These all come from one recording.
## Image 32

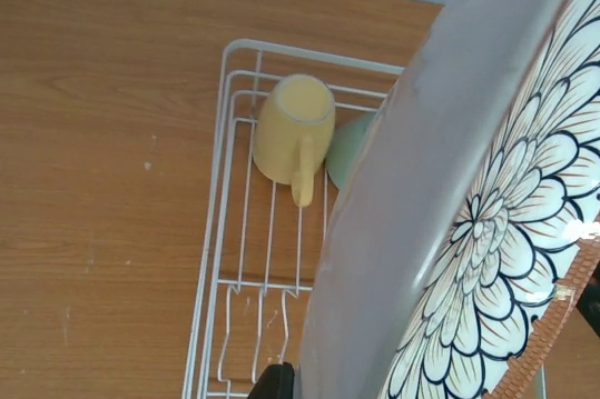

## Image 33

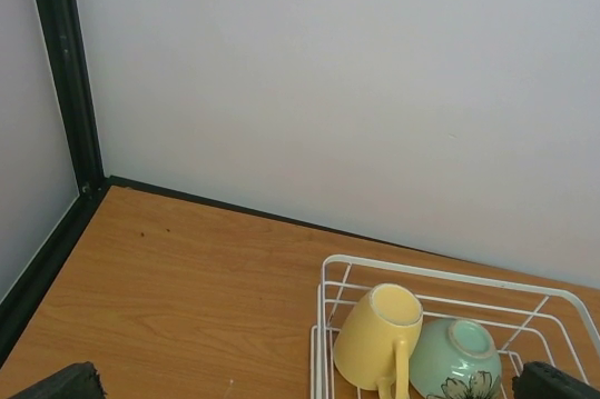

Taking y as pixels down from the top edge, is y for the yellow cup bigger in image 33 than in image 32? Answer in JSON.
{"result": "yes"}
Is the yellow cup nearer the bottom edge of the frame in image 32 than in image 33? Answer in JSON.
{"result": "no"}
